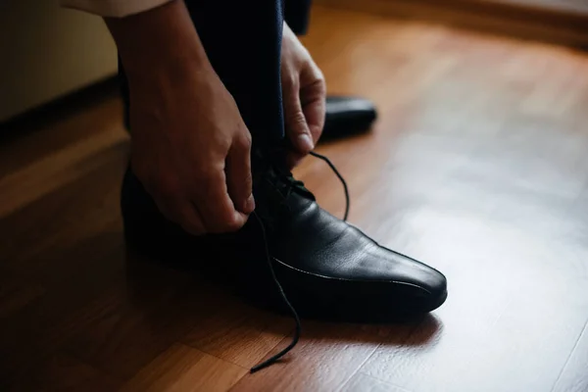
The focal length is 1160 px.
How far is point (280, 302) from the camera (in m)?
0.927
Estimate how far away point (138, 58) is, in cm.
79.8
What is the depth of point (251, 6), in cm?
87.9
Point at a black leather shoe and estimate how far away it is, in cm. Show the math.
Pixel: (295, 256)
Endpoints: (122, 206), (445, 297)
Size in pixels = sqrt((445 - 122)^2 + (297 - 206)^2) = 336 px
Physical size ≈ 27.0 cm
Depth = focal length * physical size / size in pixels = 1160 * 27.0 / 336 = 93.2 cm
